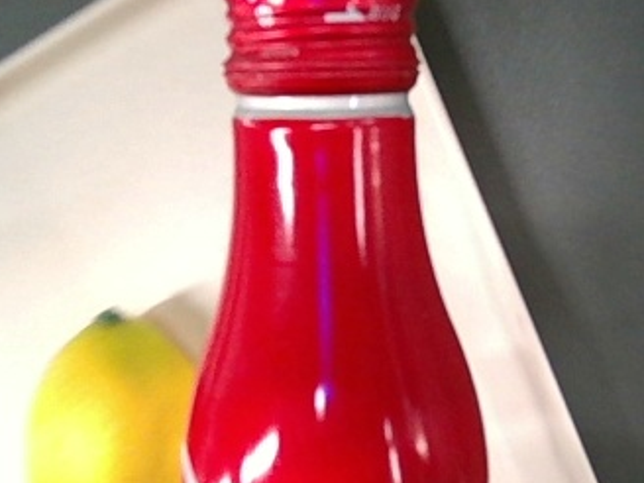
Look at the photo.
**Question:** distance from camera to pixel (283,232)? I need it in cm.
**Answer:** 10.3 cm

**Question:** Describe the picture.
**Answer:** A shiny red bottle with a red cap is seen close up beside a yellow lemon-like fruit on a white surface, with dark grey around it.

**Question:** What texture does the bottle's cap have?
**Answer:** The cap has horizontal ridges running around it.

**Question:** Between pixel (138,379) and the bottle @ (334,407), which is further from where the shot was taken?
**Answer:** pixel (138,379)

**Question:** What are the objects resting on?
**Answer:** They are on a white, tray-like surface with a dark grey area beyond it.

